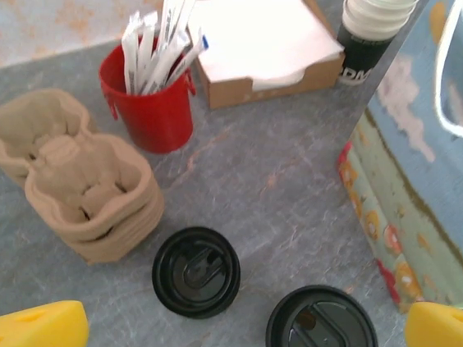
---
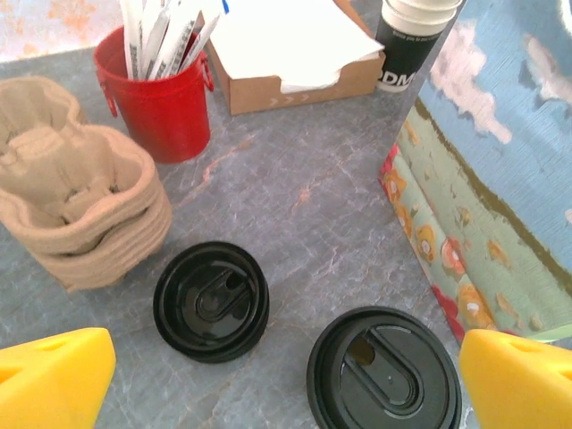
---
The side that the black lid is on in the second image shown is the right.
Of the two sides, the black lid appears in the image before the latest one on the right.
